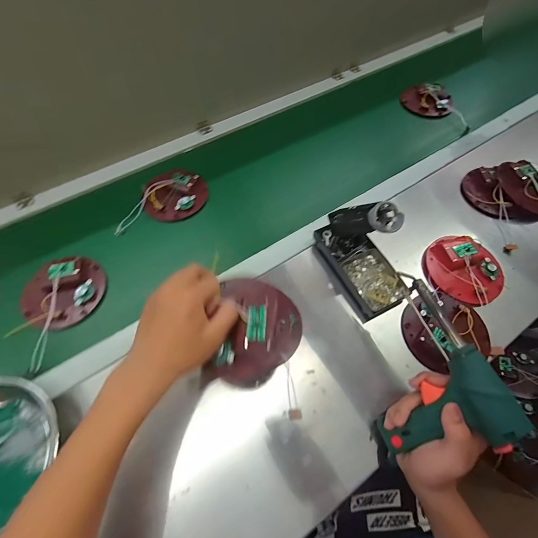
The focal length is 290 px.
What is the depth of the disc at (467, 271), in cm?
46.5
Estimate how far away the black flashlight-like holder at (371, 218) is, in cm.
41.4
